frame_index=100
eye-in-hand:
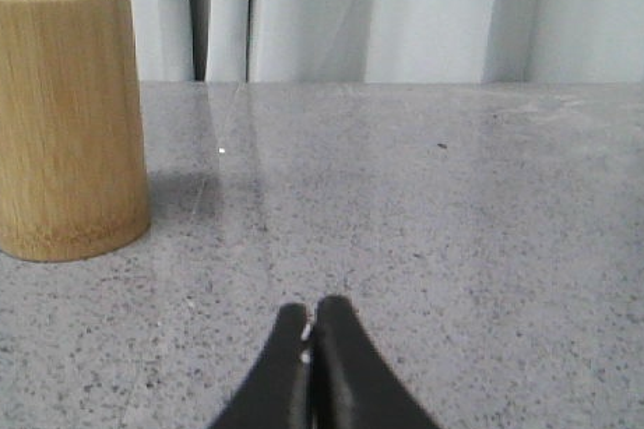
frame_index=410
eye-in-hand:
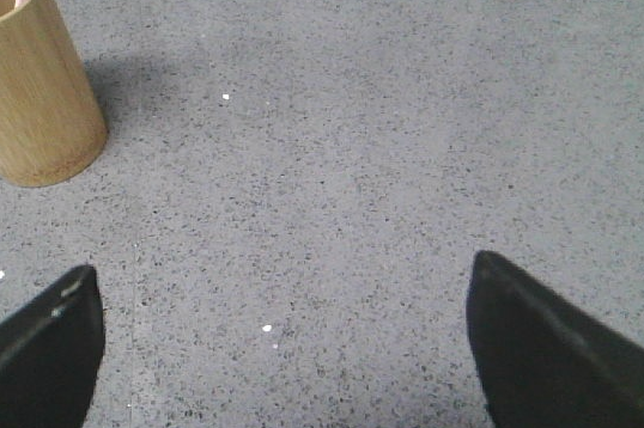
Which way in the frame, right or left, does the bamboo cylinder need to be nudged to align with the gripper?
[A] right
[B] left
[A]
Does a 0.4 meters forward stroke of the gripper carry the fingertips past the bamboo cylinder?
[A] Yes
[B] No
[A]
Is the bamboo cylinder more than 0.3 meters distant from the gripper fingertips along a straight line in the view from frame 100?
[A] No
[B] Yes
[A]
